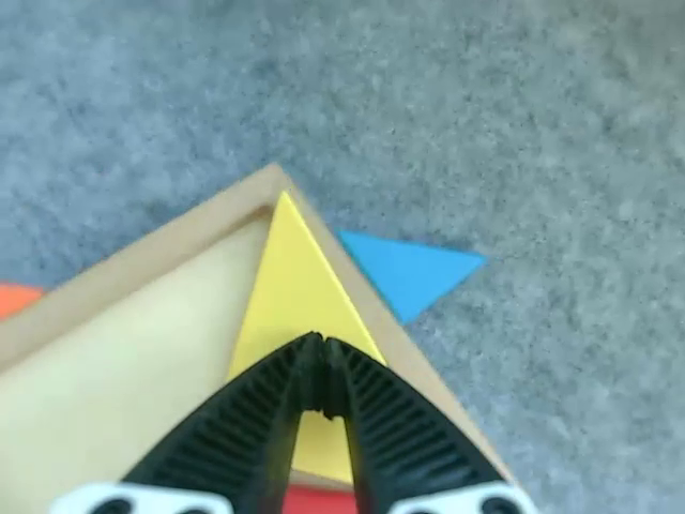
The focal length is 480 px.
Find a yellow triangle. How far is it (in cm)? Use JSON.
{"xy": [298, 297], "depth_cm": 12.0}
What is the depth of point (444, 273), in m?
0.14
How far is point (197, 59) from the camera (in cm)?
14.6
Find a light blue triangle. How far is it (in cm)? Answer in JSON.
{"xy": [410, 273], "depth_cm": 13.6}
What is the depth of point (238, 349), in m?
0.12
